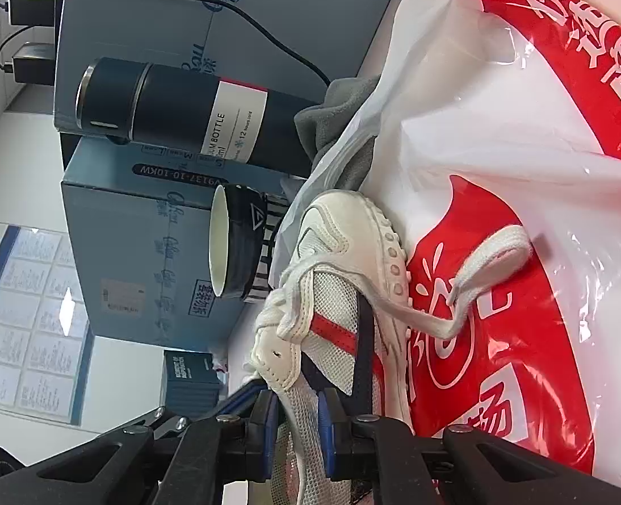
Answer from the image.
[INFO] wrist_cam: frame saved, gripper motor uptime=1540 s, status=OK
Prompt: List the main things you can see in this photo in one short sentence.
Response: There is a sneaker, a plastic bag, a dark bottle, a paper cup, a grey cloth and some blue boxes.

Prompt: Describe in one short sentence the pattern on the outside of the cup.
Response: The cup has black and white stripes next to a black band.

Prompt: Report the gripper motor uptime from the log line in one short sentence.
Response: The gripper motor uptime is 1540 s.

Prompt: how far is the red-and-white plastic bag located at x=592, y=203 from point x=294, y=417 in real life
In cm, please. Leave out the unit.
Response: 12.4

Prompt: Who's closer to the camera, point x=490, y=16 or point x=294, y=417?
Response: point x=294, y=417

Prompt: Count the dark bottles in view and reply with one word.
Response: One

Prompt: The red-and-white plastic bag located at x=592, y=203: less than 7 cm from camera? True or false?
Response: False

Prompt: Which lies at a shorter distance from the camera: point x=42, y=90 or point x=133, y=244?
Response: point x=133, y=244

